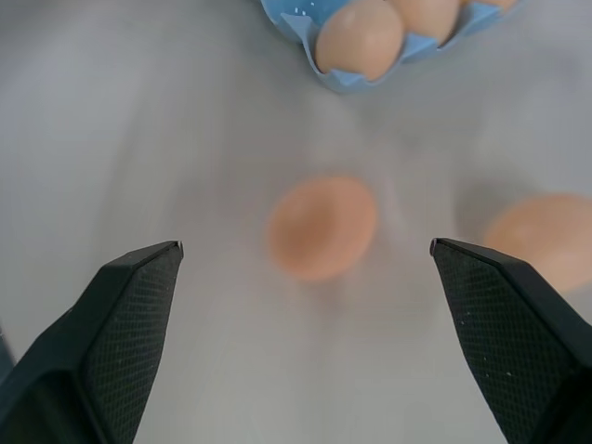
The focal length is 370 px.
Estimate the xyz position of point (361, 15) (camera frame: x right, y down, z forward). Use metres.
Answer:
(0.030, -0.094, 0.167)

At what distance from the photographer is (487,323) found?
0.076 meters

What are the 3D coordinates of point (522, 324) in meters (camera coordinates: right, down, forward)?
(0.040, 0.018, 0.065)

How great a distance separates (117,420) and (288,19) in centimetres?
18.4

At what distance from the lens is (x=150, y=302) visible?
0.258 ft

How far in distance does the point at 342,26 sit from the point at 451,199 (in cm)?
9.4

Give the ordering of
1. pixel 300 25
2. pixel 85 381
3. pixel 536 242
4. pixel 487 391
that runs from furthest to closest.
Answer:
pixel 300 25 → pixel 536 242 → pixel 487 391 → pixel 85 381

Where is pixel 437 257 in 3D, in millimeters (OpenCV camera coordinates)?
(39, 10, 102)

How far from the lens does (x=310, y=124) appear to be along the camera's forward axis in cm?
19.8

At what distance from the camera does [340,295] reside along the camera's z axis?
0.495 feet

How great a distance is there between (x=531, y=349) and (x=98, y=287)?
78 millimetres

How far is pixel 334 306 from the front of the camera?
0.490 ft

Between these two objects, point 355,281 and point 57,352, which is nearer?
point 57,352

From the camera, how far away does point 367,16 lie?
0.545ft

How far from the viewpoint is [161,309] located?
0.086 metres

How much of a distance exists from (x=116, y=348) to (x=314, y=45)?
0.560ft

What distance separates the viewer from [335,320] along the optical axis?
0.148 meters

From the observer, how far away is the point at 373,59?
17.3 cm

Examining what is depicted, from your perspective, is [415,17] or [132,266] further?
[415,17]

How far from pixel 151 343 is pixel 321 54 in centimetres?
15.5

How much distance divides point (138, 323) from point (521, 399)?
0.240 ft

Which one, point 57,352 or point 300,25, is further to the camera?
point 300,25

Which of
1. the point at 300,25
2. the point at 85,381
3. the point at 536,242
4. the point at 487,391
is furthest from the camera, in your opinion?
the point at 300,25
